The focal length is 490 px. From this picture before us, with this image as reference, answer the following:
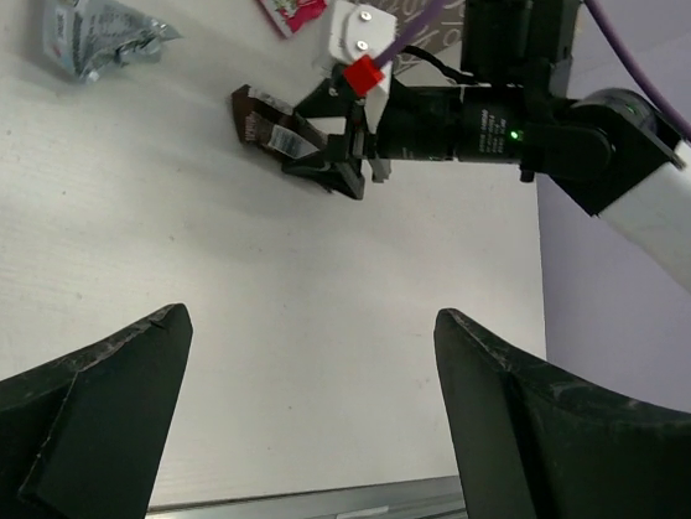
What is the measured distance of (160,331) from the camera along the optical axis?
0.12m

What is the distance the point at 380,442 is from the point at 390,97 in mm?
333

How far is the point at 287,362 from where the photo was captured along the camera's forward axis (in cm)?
42.5

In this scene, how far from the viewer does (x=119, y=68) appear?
35.4 cm

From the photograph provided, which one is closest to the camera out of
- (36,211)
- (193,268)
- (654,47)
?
(36,211)

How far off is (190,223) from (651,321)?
2.349 ft

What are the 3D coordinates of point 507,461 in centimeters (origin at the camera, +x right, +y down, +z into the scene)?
(3.0, 3.7, 9.0)

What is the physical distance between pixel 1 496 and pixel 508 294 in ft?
2.41

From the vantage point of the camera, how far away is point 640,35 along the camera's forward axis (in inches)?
32.98

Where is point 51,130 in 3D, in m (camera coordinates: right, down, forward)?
(-0.196, -0.086, 0.314)

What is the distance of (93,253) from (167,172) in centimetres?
8.6

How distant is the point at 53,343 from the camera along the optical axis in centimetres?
29.6

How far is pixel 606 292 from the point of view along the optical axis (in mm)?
813

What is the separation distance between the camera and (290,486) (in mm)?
406

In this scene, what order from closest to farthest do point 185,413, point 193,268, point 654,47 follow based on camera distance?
point 185,413 < point 193,268 < point 654,47

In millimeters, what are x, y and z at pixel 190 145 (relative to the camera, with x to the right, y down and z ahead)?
(-125, -92, 387)

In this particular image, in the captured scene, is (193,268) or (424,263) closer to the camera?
(193,268)

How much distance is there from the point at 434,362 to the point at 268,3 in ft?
1.40

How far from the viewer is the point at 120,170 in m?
0.34

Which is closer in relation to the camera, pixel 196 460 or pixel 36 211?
pixel 36 211

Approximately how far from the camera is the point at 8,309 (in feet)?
0.92
